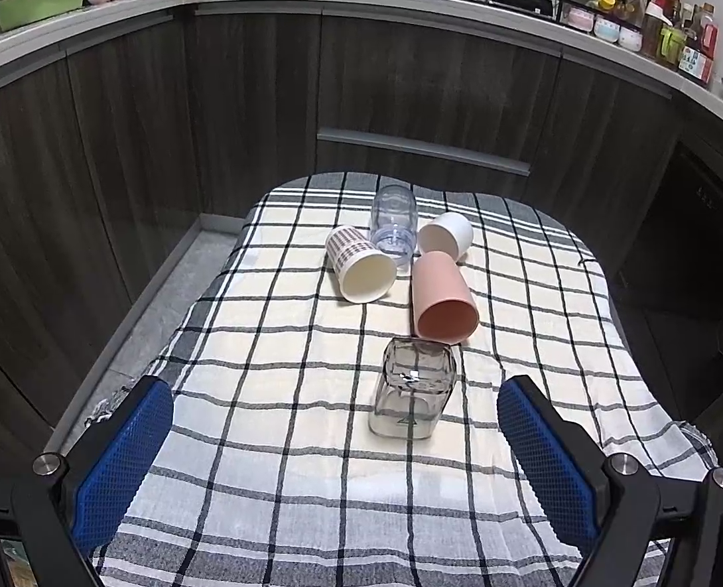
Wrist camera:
depth from camera for the striped cup at x=359, y=264
Give it in mm.
481 millimetres
Are the camera and the desk at x=274, y=578 separated by more than 500 millimetres? Return a boolean.
false
How much distance lies between the desk at x=274, y=578 and the striped cup at x=359, y=264, point to point (mm)?
347 millimetres
What's the z-distance of the pink cup at x=442, y=296 from the camera (mm)?
439 millimetres
Checking: how far is the spot at pixel x=307, y=428 from my camera right now (mm)?
381 millimetres
depth from camera for the spot at pixel x=155, y=298
Give it in mm.
1072 millimetres
For this image, determine the depth of the spot at pixel x=352, y=281. Give it in mm.
491 millimetres
